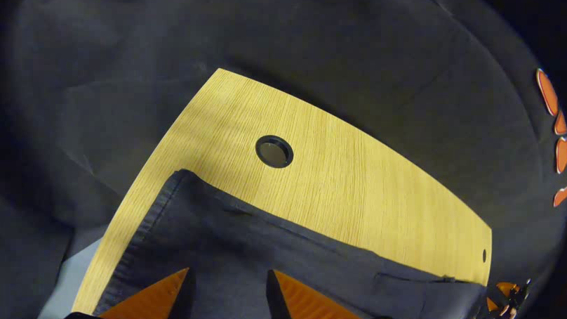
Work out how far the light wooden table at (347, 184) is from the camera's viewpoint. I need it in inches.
Roughly 13.4 inches.

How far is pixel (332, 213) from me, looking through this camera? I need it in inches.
Roughly 11.7 inches.

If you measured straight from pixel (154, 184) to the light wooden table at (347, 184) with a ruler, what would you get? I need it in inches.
Roughly 10.8 inches.

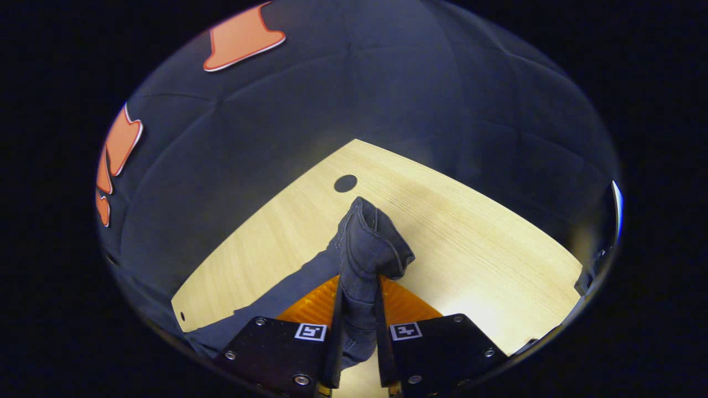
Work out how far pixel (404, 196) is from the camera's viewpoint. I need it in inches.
Roughly 9.5 inches.

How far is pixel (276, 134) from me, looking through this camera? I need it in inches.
Roughly 14.0 inches.

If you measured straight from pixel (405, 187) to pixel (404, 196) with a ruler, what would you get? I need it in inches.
Roughly 0.8 inches.

